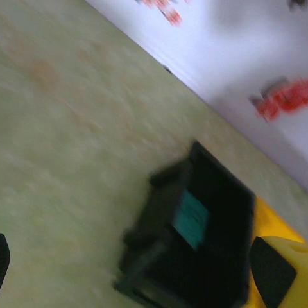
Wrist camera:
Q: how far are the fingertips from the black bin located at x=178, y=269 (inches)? ~9.7 inches
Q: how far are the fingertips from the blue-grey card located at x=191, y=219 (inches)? ~10.5 inches
